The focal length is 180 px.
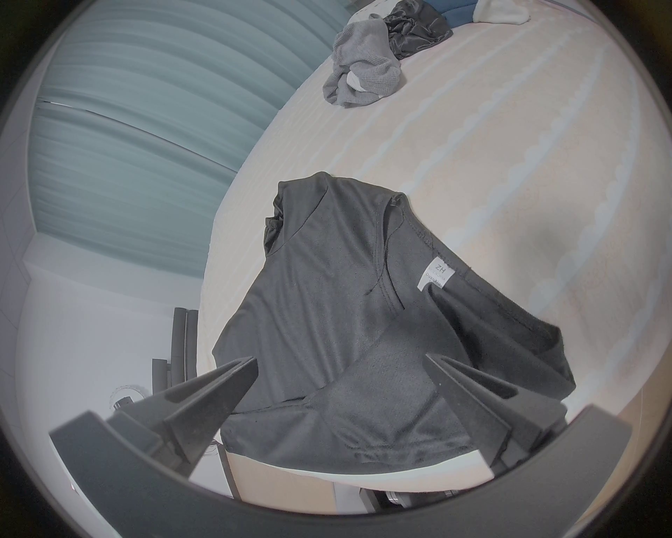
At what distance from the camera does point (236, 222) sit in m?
0.653

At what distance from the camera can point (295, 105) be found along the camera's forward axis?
2.050 feet

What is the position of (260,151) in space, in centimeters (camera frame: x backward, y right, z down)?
(-76.3, -37.4, -58.4)

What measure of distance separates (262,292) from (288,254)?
0.097 m

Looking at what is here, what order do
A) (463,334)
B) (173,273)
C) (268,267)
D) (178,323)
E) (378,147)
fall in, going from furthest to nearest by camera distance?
(173,273) > (178,323) > (268,267) > (378,147) > (463,334)

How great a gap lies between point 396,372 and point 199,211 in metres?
1.948

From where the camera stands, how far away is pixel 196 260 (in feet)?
6.012

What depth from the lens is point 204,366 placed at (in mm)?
585

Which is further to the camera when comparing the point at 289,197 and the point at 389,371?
the point at 289,197

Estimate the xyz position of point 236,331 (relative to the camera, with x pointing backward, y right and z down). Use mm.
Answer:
(-381, -234, 147)

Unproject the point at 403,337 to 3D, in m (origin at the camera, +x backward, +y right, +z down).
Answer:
(-0.137, 0.055, 0.055)

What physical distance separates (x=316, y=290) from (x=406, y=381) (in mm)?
145

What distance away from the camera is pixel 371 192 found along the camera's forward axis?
0.192m

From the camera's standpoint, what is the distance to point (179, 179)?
3.639 feet

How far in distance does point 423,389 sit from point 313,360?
0.436 ft

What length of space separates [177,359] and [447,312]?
2318 mm

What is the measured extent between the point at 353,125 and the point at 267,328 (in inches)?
15.10

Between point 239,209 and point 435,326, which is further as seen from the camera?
point 239,209

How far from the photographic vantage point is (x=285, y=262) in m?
0.294

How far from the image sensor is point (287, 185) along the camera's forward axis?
0.349 m

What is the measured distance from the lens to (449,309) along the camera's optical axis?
12.1 cm

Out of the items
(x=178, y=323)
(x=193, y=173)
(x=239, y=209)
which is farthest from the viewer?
(x=178, y=323)
